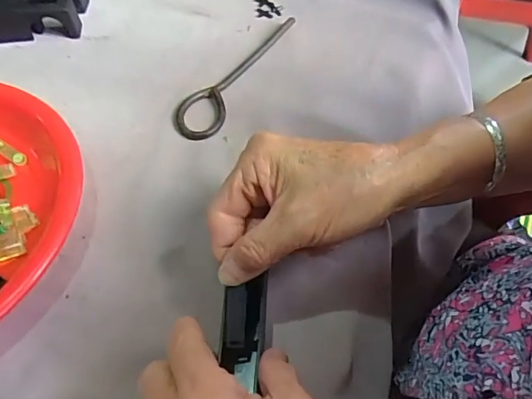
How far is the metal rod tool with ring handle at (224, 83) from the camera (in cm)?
42.1
